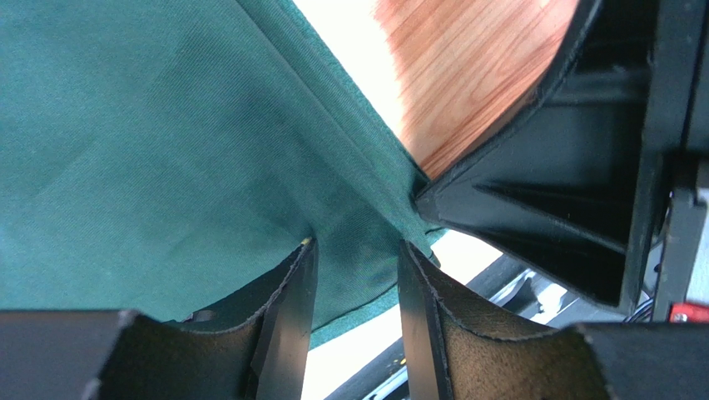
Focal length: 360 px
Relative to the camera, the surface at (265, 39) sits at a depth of 123 mm.
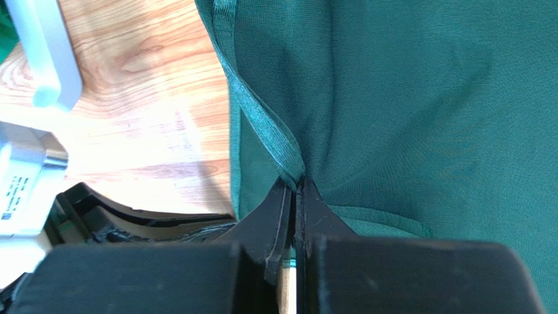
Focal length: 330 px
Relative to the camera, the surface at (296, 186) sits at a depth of 128 mm.
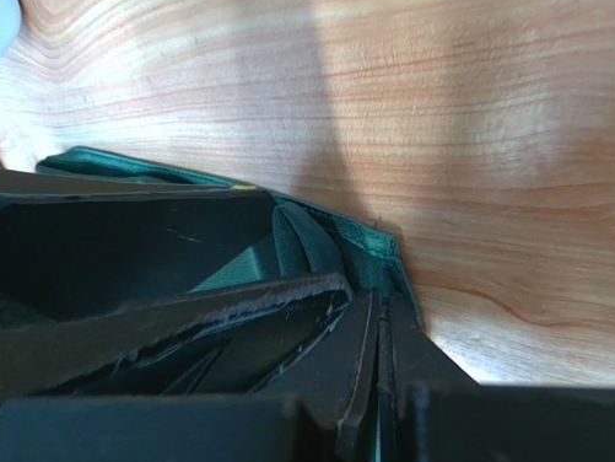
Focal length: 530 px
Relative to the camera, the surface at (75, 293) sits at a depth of 146 mm.
